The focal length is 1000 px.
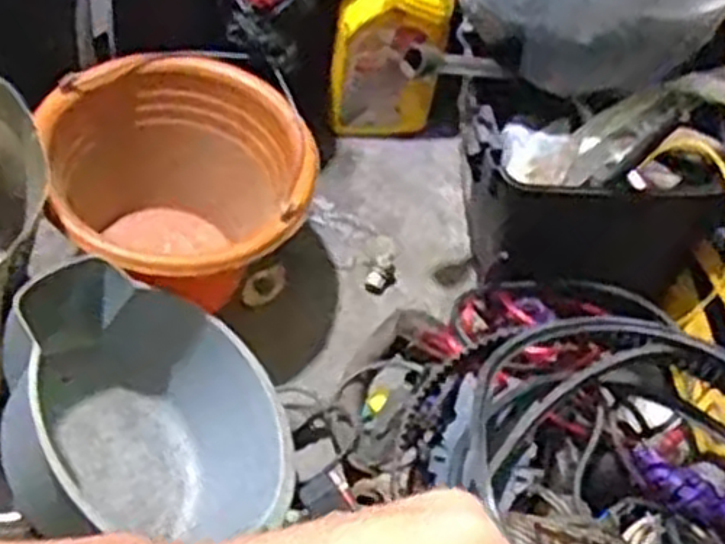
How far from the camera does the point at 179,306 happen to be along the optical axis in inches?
32.58

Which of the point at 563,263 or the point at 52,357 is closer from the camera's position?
the point at 52,357

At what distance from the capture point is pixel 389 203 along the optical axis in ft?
3.614

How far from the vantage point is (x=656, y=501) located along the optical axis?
812 mm

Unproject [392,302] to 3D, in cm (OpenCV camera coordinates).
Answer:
(2.8, 3.2, 102.2)

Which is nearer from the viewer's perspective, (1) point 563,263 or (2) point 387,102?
(1) point 563,263

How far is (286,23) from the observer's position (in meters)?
0.956

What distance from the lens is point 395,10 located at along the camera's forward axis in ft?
3.380

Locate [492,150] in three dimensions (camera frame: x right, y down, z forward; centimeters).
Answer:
(10.7, -10.2, 88.6)

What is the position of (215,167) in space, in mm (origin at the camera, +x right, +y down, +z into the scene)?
(-150, -105, 1014)

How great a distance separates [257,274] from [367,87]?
0.251 metres

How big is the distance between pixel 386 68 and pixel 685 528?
0.556 meters

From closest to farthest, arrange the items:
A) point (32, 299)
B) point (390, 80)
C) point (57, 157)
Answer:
point (32, 299) < point (57, 157) < point (390, 80)

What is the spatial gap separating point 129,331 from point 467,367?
0.920ft

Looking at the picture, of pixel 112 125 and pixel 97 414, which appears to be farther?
pixel 112 125

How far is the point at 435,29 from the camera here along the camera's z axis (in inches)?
41.90

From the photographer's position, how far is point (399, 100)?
112.8 centimetres

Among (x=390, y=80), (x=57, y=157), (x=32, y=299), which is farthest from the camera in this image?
(x=390, y=80)

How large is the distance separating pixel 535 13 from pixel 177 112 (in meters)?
0.331

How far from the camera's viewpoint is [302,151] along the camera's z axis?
91.1 centimetres

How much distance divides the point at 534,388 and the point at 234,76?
0.405 metres

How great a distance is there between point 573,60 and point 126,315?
17.06 inches

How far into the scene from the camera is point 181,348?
33.46 inches
